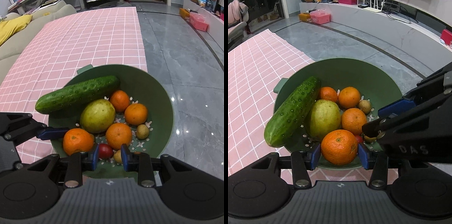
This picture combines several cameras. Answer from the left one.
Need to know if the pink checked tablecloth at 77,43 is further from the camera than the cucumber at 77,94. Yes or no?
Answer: yes
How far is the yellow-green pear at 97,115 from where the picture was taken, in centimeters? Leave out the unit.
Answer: 21.2
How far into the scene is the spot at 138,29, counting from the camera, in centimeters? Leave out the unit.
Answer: 44.6
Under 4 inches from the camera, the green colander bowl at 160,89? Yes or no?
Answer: no
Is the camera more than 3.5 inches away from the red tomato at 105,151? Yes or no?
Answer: yes
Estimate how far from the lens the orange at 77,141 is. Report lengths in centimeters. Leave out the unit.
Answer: 17.2
